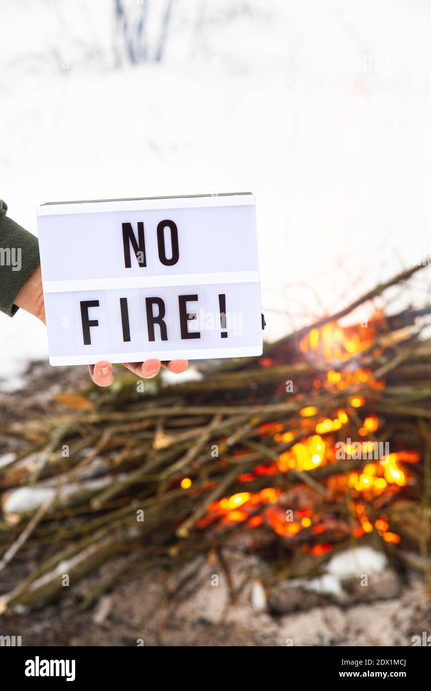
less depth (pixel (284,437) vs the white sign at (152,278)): white sign at (152,278)
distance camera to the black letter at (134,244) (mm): 727
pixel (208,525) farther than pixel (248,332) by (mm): 356
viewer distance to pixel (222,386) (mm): 1093
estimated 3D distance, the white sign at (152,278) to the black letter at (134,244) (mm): 37
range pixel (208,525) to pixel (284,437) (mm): 171
